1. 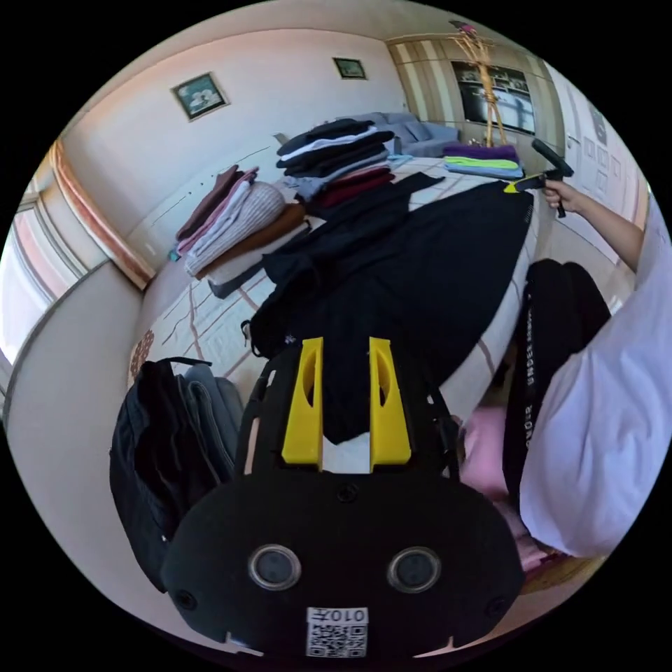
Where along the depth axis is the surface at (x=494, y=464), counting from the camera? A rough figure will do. Around 334 mm.
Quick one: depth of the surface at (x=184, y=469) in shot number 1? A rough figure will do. About 145 mm.
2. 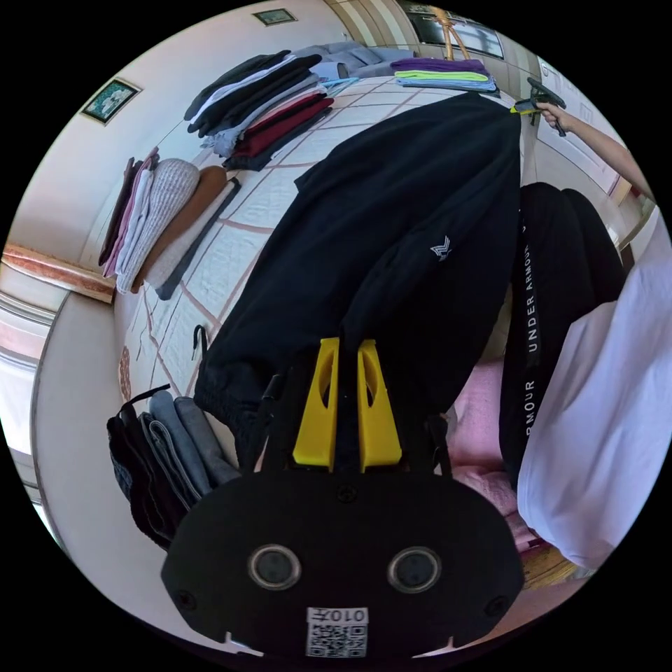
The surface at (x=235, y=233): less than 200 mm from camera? Nope
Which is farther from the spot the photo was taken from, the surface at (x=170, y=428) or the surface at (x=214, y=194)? The surface at (x=214, y=194) is the more distant one.
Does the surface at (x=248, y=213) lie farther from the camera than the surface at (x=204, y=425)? Yep
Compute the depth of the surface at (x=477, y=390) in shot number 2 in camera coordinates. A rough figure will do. Somewhere near 388 mm.
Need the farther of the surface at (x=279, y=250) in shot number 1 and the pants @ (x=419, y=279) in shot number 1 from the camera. My answer is the surface at (x=279, y=250) in shot number 1.
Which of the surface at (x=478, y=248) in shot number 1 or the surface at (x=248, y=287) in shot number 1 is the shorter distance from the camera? The surface at (x=478, y=248) in shot number 1, by the look of it.
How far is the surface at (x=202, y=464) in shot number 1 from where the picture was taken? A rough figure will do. 172 mm.
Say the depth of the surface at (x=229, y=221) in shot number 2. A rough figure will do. 435 mm, roughly.
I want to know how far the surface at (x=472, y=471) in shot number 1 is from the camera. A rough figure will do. Maybe 373 mm.
